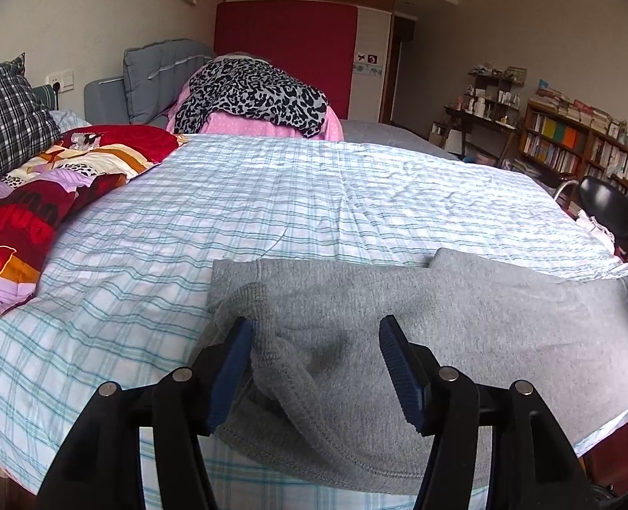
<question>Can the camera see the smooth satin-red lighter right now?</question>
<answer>no</answer>
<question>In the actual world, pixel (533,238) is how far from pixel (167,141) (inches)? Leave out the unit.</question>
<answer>35.8</answer>
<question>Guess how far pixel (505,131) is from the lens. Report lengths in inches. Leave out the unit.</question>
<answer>80.7</answer>
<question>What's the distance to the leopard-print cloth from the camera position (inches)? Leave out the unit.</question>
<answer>37.9</answer>
